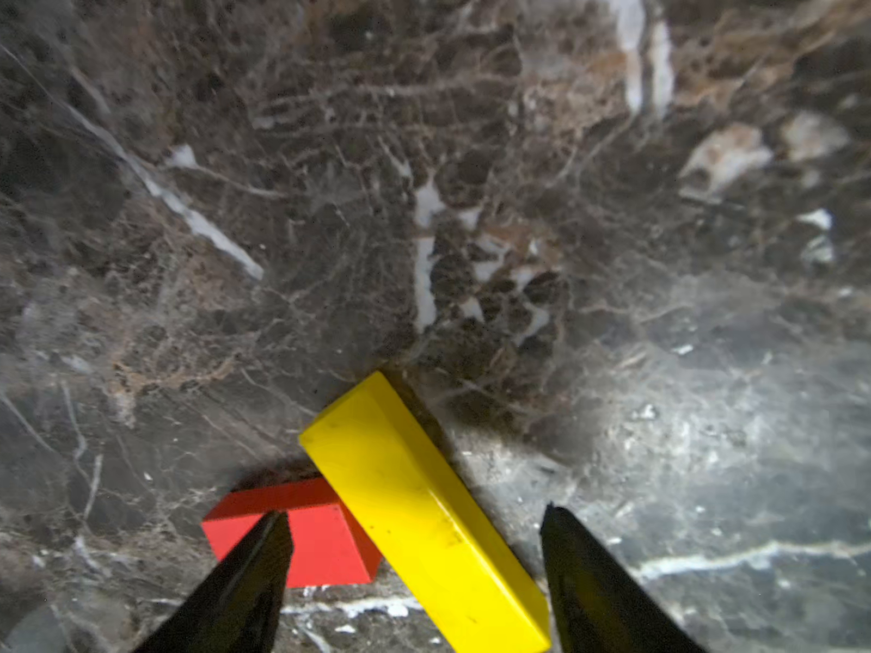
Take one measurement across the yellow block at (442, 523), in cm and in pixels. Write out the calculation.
Real size ≈ 3.0 cm
Edges: (390, 563), (474, 501)
Size in pixels = √((474 − 390)² + (563 − 501)²) = 104 px
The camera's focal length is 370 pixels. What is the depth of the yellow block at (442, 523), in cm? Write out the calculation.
Distance = focal length × real size ÷ size in pixels = 370 × 3.0 ÷ 104 = 10.7 cm
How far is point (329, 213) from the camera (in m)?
0.105
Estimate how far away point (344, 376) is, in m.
0.117
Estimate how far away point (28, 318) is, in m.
0.150
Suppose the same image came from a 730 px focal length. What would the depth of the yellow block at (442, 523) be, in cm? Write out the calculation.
Distance = focal length × real size ÷ size in pixels = 730 × 3.0 ÷ 104 = 21.1 cm
